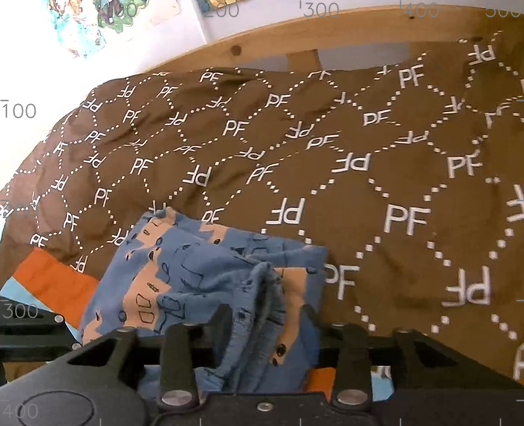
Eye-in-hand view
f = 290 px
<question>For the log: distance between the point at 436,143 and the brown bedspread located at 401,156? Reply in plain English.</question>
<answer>The distance from the point at 436,143 to the brown bedspread located at 401,156 is 1.5 in.</answer>
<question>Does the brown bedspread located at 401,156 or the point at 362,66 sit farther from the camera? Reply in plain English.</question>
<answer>Between the brown bedspread located at 401,156 and the point at 362,66, the more distant from the lens is the point at 362,66.</answer>
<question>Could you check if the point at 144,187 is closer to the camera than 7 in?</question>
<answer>No.</answer>
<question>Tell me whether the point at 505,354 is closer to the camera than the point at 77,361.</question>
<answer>No.</answer>
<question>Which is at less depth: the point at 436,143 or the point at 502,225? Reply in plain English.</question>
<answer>Of the point at 436,143 and the point at 502,225, the camera is closer to the point at 502,225.</answer>
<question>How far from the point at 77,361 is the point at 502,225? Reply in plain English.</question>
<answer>The straight-line distance between the point at 502,225 and the point at 77,361 is 8.7 in.</answer>
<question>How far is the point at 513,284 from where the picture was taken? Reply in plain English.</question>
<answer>Along the camera's viewing axis, the point at 513,284 is 5.0 in out.</answer>
